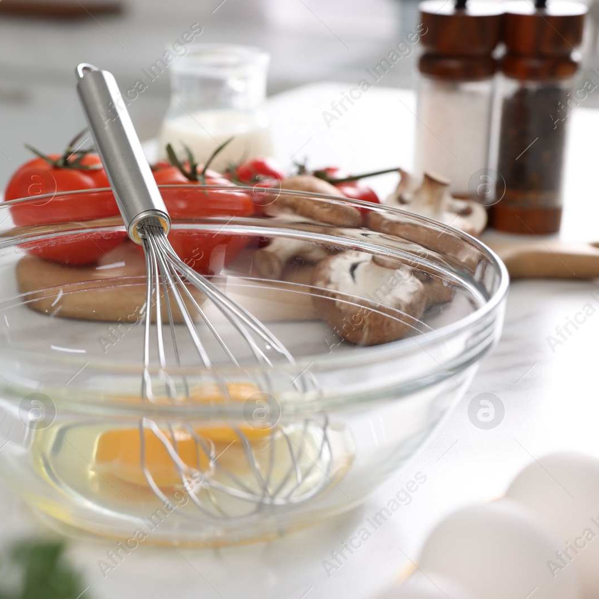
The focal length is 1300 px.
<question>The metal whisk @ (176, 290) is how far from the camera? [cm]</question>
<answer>Maybe 53.4 centimeters.</answer>
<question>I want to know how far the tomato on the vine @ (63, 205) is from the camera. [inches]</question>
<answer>I'd say 23.2 inches.</answer>
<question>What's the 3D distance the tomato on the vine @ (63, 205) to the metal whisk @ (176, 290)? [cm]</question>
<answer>roughly 8.4 centimeters</answer>
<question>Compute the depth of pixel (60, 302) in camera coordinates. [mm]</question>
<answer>I'd say 588 millimeters.</answer>
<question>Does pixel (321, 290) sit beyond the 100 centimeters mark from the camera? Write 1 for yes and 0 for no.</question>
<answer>0</answer>
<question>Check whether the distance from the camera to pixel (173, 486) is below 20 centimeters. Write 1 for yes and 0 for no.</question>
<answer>0</answer>
